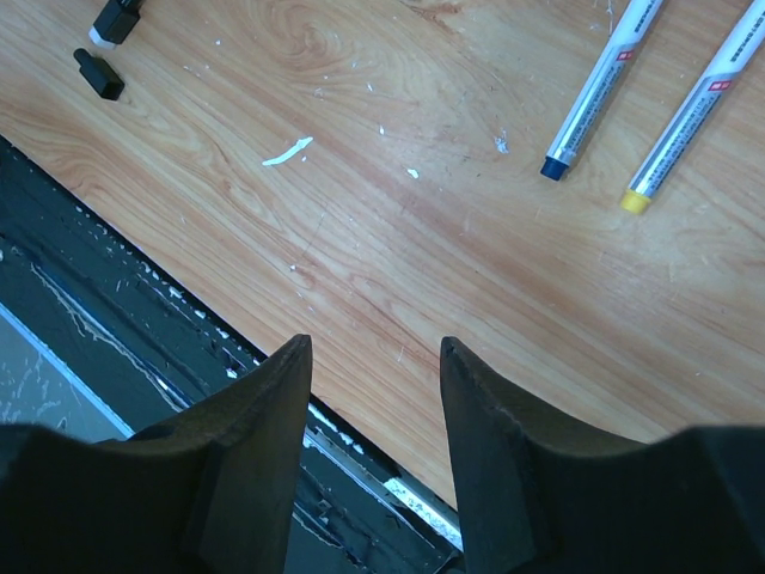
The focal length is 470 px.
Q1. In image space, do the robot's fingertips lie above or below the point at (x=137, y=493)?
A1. above

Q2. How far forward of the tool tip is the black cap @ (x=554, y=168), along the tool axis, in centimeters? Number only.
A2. 7.9

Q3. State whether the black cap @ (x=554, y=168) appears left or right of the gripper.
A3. right

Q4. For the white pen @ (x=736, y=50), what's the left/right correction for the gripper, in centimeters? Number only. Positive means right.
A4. +13.2

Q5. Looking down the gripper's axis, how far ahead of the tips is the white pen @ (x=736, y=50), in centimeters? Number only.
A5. 8.6

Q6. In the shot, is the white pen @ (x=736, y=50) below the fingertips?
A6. no

